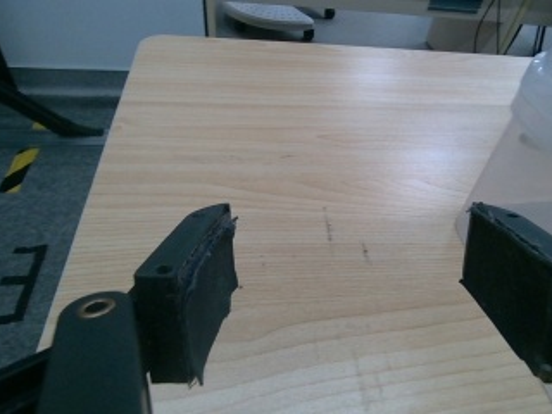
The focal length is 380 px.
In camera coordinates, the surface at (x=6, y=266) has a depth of 35.5 inches.
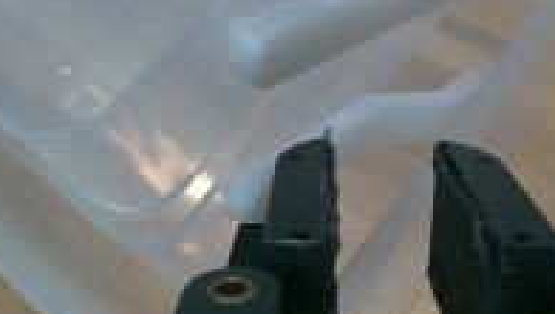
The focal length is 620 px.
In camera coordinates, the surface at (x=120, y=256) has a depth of 8.9 inches.
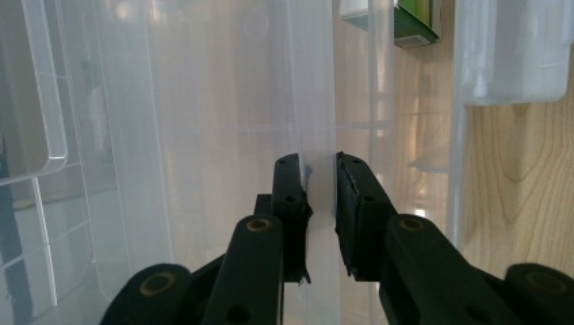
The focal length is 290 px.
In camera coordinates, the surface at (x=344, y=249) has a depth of 3.4 inches.
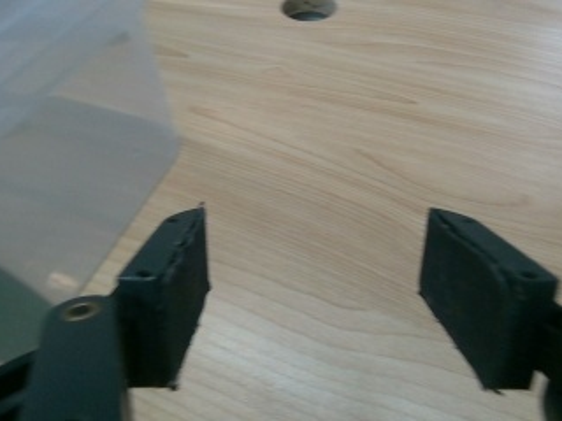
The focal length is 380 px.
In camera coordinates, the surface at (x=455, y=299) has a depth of 3.3 inches.
